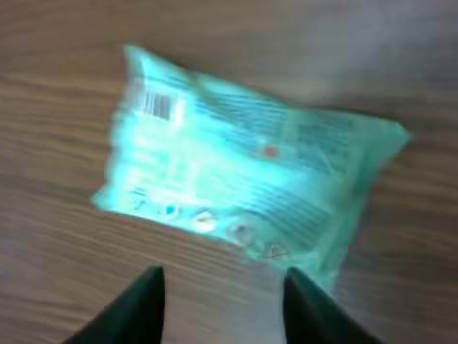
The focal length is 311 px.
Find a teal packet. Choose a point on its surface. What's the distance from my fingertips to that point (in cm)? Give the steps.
Where the fingertips would meet: at (222, 284), depth ≈ 9.5 cm
Teal packet: at (241, 172), depth ≈ 15.5 cm
Ahead = object depth - fingertip depth = 15.5 - 9.5 = 6.0 cm
Right of the fingertips ≈ 0.9 cm
Down from the fingertips ≈ -3.4 cm
Straight-line distance = √(ahead² + right² + down²) = √(6.0² + 0.9² + (-3.4)²) = 7.0 cm
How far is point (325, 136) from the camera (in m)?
0.139
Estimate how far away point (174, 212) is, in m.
0.177
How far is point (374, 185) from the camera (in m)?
0.137
